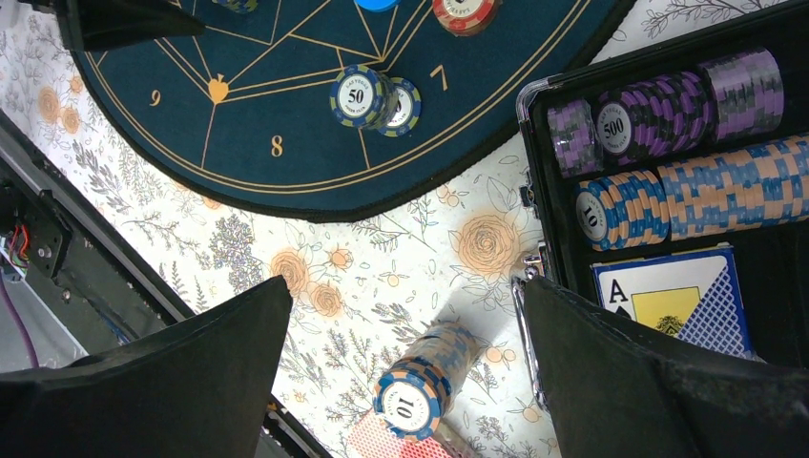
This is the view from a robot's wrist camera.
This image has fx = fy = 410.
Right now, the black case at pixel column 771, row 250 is 18.8 centimetres from the gripper tips.
